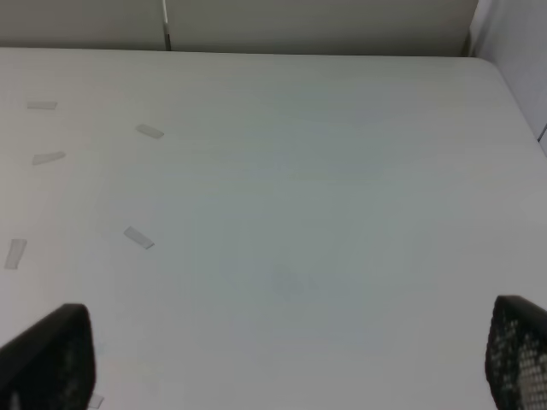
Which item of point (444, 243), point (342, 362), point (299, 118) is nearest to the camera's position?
point (342, 362)

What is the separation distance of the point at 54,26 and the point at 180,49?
0.162 m

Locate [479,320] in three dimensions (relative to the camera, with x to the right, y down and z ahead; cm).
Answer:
(16.6, 9.4, 42.8)

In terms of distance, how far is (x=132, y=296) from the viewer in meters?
0.430

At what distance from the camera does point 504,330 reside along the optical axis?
0.352 ft

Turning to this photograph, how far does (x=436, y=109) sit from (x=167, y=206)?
337mm

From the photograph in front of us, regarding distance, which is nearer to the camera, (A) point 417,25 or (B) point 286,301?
(B) point 286,301

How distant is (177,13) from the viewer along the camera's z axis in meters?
0.675

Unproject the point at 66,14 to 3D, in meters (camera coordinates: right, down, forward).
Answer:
(-0.266, -0.244, 0.669)

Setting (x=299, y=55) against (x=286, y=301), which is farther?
(x=299, y=55)

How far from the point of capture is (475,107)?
0.625 meters

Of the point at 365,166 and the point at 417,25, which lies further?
the point at 417,25

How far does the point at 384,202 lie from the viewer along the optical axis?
1.684 ft

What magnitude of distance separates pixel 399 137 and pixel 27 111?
416 mm

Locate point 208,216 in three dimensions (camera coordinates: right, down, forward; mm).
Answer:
(-63, 10, 492)

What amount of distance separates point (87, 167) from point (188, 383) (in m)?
0.255

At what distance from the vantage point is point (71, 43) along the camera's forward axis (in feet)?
2.292

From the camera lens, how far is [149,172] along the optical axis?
0.527 m

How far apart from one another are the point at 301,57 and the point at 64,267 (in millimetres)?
408

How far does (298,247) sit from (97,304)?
17.7 centimetres

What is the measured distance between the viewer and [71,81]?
62.9cm

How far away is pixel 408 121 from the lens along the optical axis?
60.2 cm

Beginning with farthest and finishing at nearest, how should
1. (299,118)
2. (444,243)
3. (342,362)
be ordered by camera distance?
(299,118), (444,243), (342,362)
